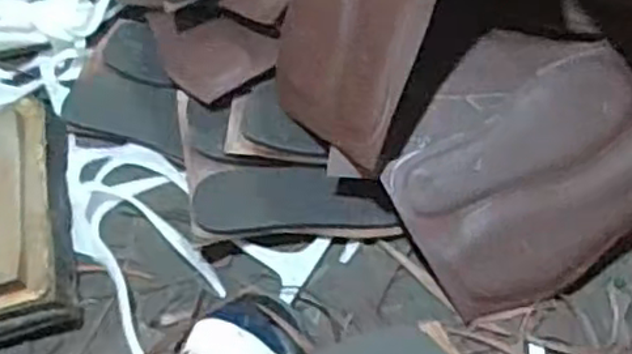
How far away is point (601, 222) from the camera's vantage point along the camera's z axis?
0.667 m

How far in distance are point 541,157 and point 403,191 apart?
119mm

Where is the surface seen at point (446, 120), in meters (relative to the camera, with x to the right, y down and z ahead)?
(0.115, -0.050, 0.697)

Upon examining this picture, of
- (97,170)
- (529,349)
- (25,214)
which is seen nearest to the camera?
(529,349)

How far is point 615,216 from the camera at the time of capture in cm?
66.7

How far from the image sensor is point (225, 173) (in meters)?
0.760

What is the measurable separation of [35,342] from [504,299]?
0.405 metres

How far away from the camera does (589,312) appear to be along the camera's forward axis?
2.207 ft

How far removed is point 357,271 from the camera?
28.36 inches

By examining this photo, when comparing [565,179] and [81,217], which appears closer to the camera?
[565,179]

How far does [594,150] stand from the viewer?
2.178 ft

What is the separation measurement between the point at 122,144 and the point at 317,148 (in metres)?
0.221

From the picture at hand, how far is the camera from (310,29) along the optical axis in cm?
74.1

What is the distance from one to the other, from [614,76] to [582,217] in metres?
0.128

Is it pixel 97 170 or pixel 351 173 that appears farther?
pixel 97 170

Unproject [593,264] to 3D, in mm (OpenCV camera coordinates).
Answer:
(236, 74, 675)

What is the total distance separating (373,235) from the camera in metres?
0.735

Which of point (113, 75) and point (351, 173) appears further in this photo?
point (113, 75)

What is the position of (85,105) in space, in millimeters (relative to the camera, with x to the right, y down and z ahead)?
(-244, -77, 860)

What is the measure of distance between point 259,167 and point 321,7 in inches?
6.31

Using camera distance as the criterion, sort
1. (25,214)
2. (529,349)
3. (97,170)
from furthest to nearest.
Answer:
(97,170), (25,214), (529,349)

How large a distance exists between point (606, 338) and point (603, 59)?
0.240 metres

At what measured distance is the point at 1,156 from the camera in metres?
0.762
